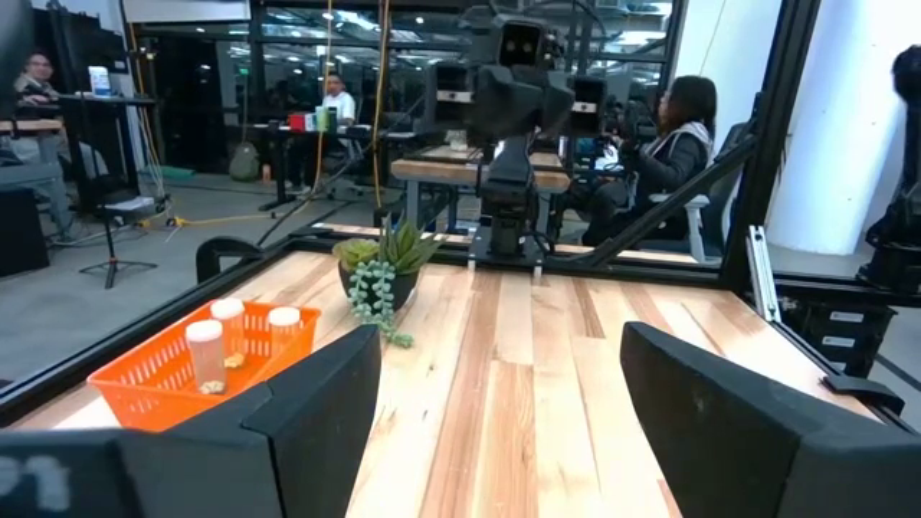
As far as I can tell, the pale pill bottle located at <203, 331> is 38.2 centimetres from the camera.
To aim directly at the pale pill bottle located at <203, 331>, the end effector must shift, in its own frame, down.
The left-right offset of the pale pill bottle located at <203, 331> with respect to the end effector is 22.6 centimetres left.
